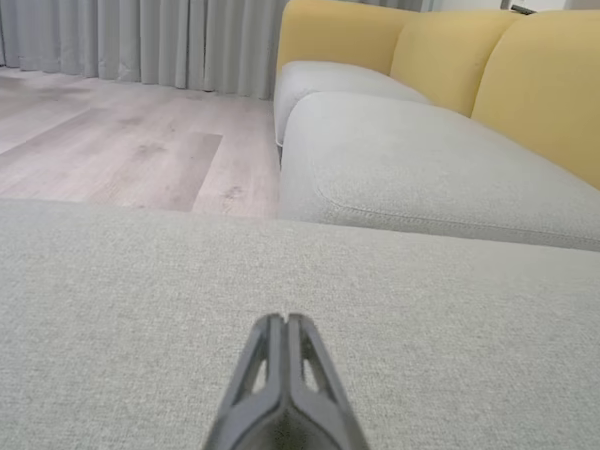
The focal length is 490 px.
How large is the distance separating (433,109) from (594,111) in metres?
0.47

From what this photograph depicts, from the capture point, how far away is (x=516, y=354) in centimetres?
28.4

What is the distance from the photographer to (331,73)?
217.4cm

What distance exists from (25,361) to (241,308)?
0.395 ft

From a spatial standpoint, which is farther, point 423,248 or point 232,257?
point 423,248

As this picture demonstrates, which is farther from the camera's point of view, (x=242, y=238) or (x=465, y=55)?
(x=465, y=55)

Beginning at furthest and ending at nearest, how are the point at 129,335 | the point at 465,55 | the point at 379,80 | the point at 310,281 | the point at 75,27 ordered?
the point at 75,27, the point at 379,80, the point at 465,55, the point at 310,281, the point at 129,335

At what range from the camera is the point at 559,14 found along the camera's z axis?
1.39m

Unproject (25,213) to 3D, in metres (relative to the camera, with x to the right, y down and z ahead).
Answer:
(-0.237, -0.010, 0.415)

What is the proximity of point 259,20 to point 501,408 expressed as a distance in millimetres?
3569

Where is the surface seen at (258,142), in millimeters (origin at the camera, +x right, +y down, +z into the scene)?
(-195, -381, 2345)

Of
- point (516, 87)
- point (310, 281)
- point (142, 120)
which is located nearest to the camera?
point (310, 281)

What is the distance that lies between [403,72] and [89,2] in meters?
2.22

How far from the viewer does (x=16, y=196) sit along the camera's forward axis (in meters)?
1.38

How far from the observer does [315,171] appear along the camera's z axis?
0.79 m

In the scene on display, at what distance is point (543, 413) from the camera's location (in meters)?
0.24

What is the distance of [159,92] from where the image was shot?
327.7 centimetres

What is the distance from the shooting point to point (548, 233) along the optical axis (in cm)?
67.5

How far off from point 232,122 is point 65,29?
1.62 metres

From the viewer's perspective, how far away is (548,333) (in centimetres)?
31.0

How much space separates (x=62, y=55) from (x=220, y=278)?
3.71 metres

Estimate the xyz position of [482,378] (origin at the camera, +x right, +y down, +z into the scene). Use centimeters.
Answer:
(9.9, 8.3, 25.9)

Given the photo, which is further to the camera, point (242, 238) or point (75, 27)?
point (75, 27)
